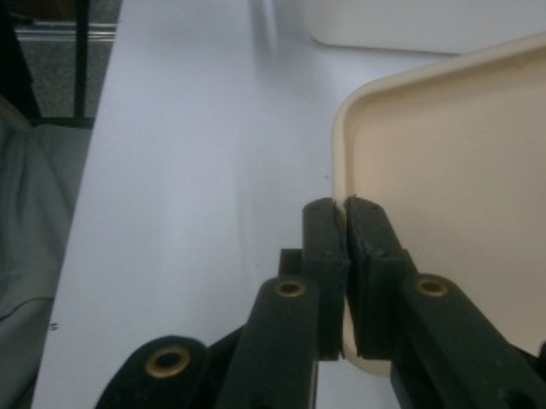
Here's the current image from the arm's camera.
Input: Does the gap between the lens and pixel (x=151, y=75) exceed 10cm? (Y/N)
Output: Y
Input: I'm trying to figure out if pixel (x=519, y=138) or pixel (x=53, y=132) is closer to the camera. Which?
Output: Pixel (x=519, y=138)
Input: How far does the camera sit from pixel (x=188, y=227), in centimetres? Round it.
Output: About 18cm
